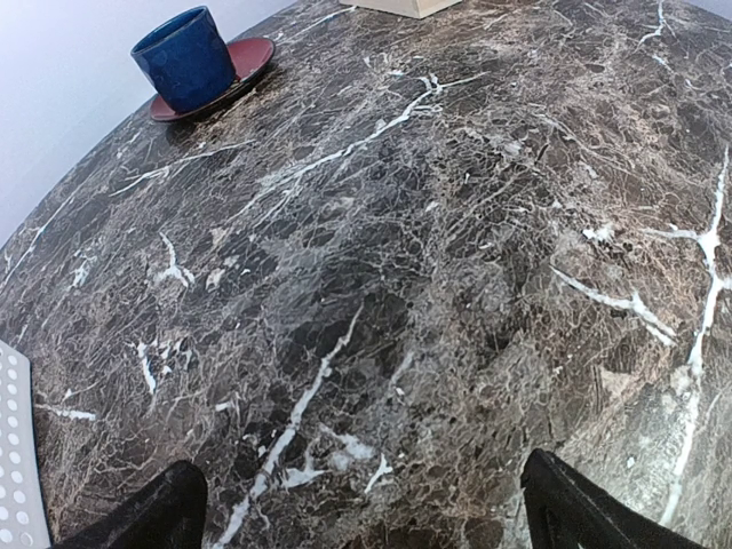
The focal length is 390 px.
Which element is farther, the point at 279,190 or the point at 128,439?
the point at 279,190

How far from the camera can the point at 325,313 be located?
19.8cm

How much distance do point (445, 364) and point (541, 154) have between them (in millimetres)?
143

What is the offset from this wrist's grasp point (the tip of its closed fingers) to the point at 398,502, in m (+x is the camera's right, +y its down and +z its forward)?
(0.015, 0.038, 0.049)

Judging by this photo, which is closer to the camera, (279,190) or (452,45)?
(279,190)

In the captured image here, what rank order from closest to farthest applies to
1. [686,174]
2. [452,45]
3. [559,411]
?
[559,411], [686,174], [452,45]

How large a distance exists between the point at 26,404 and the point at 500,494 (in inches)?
12.59

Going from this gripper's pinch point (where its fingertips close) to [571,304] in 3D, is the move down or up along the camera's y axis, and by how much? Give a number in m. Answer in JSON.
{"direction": "up", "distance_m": 0.041}

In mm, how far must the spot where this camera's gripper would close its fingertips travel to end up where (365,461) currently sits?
67

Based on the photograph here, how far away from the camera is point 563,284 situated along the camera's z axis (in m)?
0.170

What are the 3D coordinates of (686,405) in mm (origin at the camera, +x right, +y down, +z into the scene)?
(144, 56, 122)

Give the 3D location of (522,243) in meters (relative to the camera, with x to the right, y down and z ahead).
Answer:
(0.085, -0.017, 0.188)

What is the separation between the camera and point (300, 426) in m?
0.170

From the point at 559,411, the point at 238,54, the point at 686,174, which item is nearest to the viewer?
the point at 559,411

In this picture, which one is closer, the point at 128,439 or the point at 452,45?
the point at 128,439

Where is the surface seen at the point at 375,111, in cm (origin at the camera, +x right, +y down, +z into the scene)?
(1.5, -12.4, 27.8)

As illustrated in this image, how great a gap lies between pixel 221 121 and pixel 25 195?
343 millimetres

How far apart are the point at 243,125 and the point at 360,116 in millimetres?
113

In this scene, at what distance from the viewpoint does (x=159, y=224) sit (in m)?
0.280

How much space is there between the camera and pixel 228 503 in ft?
0.515

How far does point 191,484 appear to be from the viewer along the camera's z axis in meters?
0.086

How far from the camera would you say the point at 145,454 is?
18.1 centimetres

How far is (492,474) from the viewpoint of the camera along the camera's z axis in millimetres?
137

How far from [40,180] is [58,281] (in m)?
0.250

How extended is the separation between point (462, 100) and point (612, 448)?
241 mm

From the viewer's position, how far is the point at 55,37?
331 millimetres

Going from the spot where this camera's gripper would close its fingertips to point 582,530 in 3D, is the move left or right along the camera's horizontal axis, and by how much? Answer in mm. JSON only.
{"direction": "right", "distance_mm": 44}
